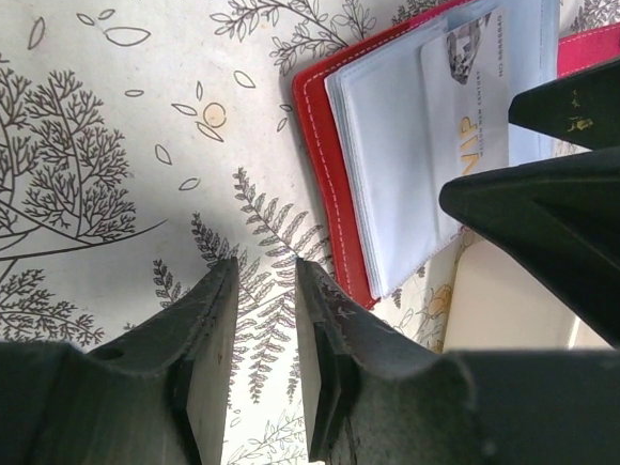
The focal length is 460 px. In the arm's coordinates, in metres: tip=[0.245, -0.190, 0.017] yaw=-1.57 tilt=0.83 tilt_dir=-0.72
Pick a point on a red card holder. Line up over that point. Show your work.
Red card holder: at (594, 45)
Going straight down, the gripper lands at: (251, 261)
Error right in the picture: about 0.206 m
Error up in the picture: about 0.078 m
Picture right, in the arm's axes = (cos(yaw), sin(yaw)) = (cos(-1.57), sin(-1.57)) = (0.001, -1.000)
Picture up, in the arm's axes = (-sin(yaw), cos(yaw)) = (1.000, 0.001)
Move = error right * picture right + error up * picture up = 0.206 * (0.001, -1.000) + 0.078 * (1.000, 0.001) = (0.078, -0.206) m
Target = tip + move = (0.245, -0.190) + (0.078, -0.206) = (0.323, -0.396) m
Length of the move = sqrt(0.078^2 + (-0.206)^2) = 0.220 m
Lined up already (within 0.02 m)? 0.220 >= 0.02, so no
